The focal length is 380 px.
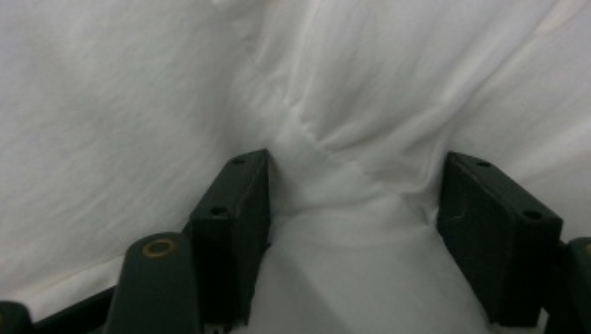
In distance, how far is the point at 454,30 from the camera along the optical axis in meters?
0.11

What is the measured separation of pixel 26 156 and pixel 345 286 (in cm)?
10.2

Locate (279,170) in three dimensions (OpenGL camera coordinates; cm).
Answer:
(-0.5, -0.1, -12.3)

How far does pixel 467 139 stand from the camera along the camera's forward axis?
0.389 ft

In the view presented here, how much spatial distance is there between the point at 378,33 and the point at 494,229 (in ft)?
0.22

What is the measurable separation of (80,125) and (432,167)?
0.369 ft

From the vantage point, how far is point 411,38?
0.375 ft

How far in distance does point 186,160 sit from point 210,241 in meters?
0.05

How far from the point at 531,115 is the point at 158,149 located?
0.387ft

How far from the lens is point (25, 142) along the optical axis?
0.12 meters

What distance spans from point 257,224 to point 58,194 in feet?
0.21

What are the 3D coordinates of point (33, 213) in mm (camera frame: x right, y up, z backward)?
(-76, -14, -114)

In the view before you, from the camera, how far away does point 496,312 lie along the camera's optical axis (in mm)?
76

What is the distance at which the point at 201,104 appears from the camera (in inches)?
4.95

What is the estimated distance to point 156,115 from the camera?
4.93 inches

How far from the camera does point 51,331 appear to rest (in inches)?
2.70

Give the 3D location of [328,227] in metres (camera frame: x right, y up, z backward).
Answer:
(0.011, -0.019, -0.119)

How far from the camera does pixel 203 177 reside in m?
0.12
